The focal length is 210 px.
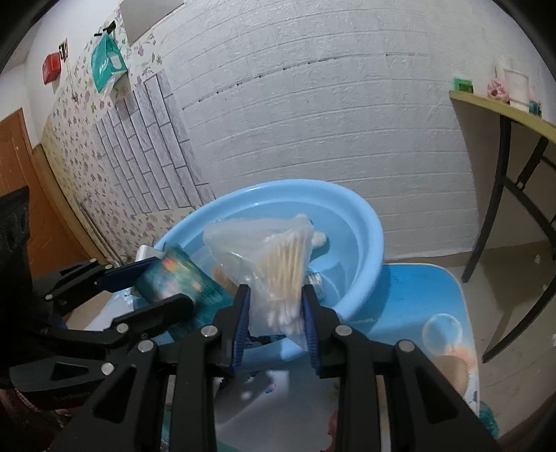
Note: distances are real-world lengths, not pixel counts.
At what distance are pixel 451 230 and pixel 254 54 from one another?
925 millimetres

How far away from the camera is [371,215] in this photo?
173mm

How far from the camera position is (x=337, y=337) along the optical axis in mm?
70

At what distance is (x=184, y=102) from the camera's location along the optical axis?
1.923ft

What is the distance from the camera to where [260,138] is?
626 millimetres

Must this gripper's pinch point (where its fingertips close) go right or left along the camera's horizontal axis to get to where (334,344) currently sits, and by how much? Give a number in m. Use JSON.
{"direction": "right", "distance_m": 0.021}

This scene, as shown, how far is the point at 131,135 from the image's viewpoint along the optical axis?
0.705 metres

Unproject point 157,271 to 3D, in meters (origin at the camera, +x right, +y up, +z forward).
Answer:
(-0.088, -0.028, 0.141)

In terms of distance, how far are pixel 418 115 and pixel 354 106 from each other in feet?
0.654

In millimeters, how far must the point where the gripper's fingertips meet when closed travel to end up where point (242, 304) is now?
39

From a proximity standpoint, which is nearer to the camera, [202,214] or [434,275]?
[434,275]

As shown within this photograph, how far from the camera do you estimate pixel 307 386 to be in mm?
154

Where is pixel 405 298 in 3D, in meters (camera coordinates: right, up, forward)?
(0.142, -0.071, 0.196)

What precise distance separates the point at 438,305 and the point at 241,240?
213 millimetres

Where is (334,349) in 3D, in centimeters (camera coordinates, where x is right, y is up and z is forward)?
(2.2, -4.3, 6.9)

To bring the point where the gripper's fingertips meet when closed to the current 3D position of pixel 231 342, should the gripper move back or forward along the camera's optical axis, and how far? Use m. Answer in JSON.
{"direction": "back", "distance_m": 0.059}

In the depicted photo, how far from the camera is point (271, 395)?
0.505 feet

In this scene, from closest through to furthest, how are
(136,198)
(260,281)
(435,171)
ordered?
(260,281)
(435,171)
(136,198)

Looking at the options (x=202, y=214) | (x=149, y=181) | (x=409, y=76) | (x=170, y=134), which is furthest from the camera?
(x=149, y=181)

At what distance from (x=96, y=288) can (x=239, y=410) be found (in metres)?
0.162

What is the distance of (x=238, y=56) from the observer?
46.1 cm

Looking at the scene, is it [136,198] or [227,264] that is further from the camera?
[136,198]

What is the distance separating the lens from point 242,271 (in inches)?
5.03

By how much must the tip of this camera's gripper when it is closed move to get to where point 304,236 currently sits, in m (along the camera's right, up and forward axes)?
(0.018, 0.035, 0.010)

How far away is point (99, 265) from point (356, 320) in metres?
0.243

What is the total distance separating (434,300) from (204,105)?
2.501 feet

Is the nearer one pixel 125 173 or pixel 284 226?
pixel 284 226
